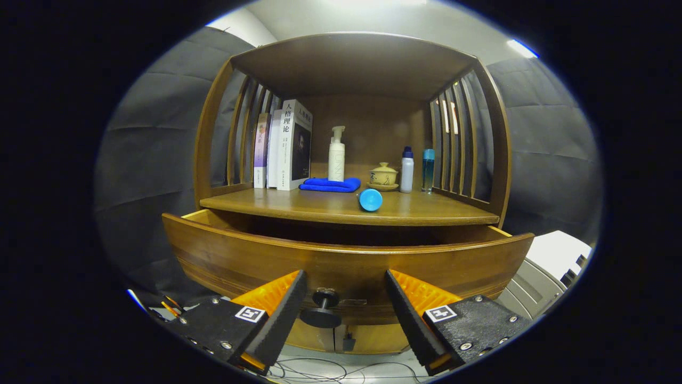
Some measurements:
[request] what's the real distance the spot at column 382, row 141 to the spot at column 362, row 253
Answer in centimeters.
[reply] 49.4 cm.
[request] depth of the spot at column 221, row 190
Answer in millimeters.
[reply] 311 mm.
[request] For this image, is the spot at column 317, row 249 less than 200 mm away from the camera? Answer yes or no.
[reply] Yes.
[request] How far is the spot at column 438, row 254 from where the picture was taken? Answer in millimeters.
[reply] 130 mm.
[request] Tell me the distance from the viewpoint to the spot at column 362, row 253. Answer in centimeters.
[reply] 13.3 cm.
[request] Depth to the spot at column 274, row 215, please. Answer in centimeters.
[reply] 23.7 cm.
